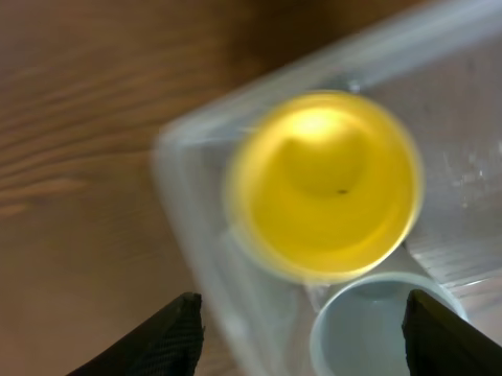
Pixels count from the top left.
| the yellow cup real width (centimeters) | 7.5 |
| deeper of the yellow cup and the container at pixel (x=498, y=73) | container |
